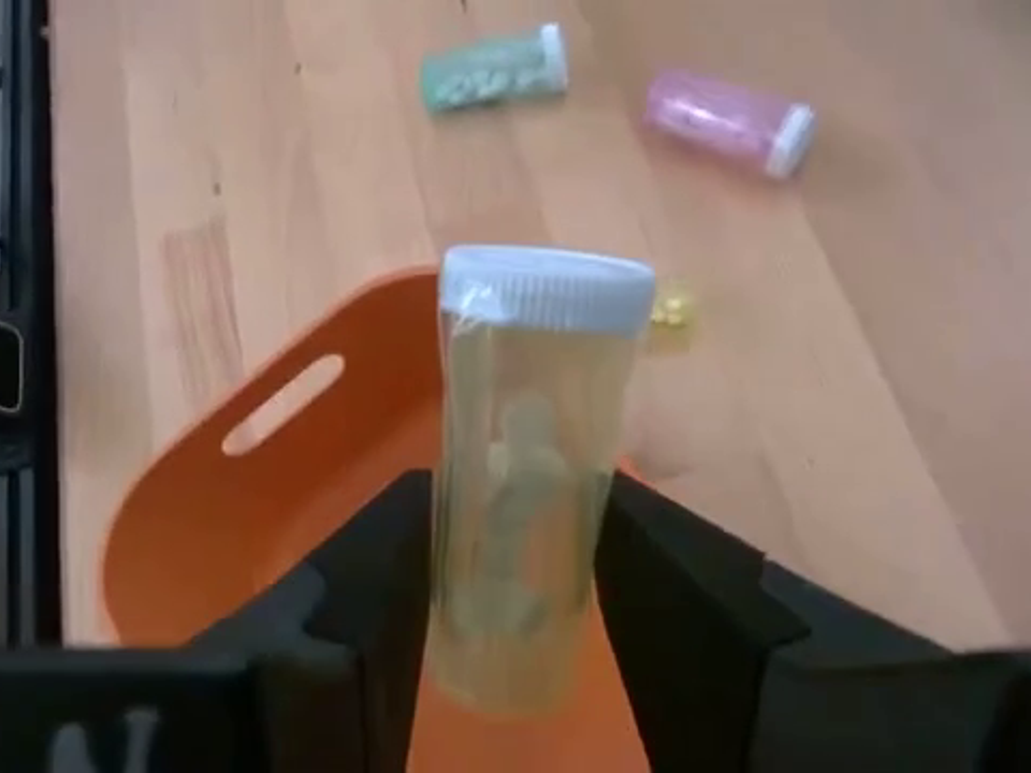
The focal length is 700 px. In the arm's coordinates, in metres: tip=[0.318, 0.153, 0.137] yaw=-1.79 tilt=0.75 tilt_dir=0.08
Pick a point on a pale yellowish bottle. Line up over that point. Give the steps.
Pale yellowish bottle: at (518, 464)
Going straight down, the gripper lands at: (513, 503)
Gap right in the image ≈ 0.005 m
Gap up in the image ≈ 0.002 m
Image right, in the arm's axes = (cos(yaw), sin(yaw)) = (cos(-1.79), sin(-1.79)) = (-0.217, -0.976)
Image up, in the arm's axes = (-sin(yaw), cos(yaw)) = (0.976, -0.217)
Move = gap right * image right + gap up * image up = 0.005 * (-0.217, -0.976) + 0.002 * (0.976, -0.217) = (0.001, -0.005) m
Goal = tip + move = (0.318, 0.153) + (0.001, -0.005) = (0.319, 0.148) m
Length of the move = sqrt(0.001^2 + (-0.005)^2) = 0.005 m
Lined up to begin with (within 0.02 m)? 0.005 < 0.02, so yes
